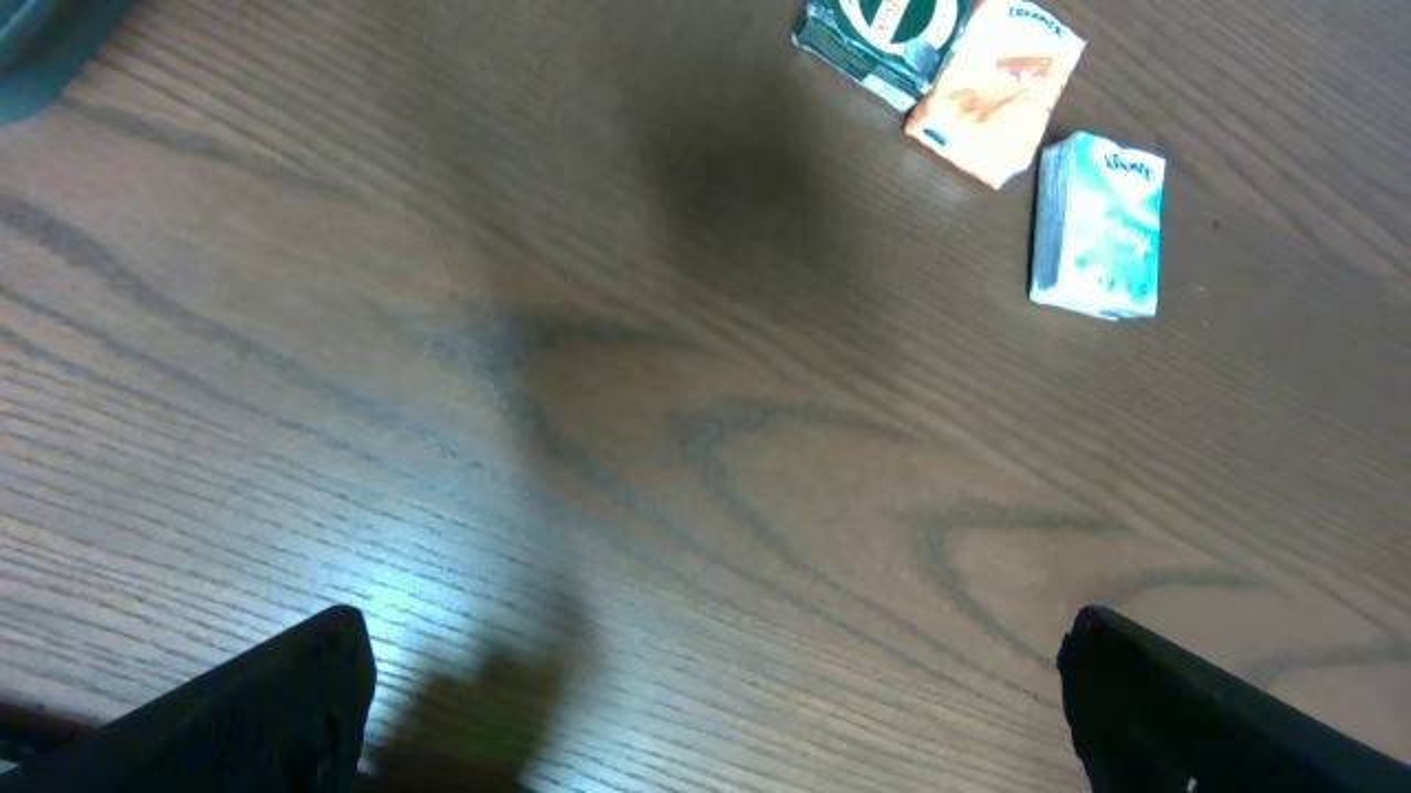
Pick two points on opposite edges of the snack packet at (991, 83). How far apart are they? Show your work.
Real span ≈ 5.2 cm
Endpoints: (947, 57), (1048, 116)
Span in the image = √((1048 − 947)² + (116 − 57)²) = 117 px
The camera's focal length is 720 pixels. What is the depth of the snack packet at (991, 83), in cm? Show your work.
Depth = focal length × real span / span in the image = 720 × 5.2 / 117 = 32.0 cm
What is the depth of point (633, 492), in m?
0.278
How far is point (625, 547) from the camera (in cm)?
27.5
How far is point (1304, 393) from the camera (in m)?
0.370
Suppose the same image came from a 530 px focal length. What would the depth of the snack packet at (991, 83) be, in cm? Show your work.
Depth = focal length × real span / span in the image = 530 × 5.2 / 117 = 23.6 cm
